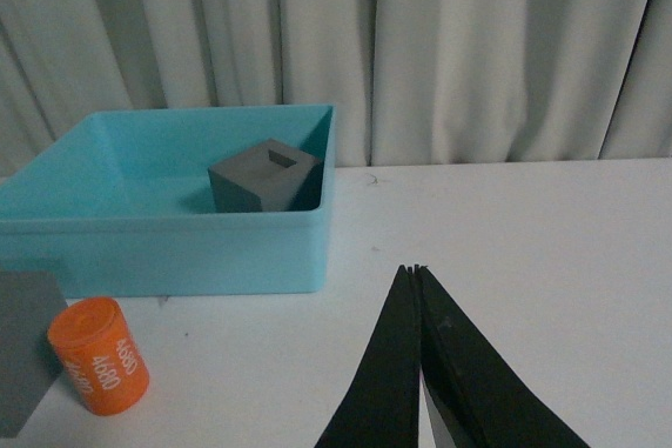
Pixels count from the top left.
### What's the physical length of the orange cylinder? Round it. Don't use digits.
Nine centimetres.

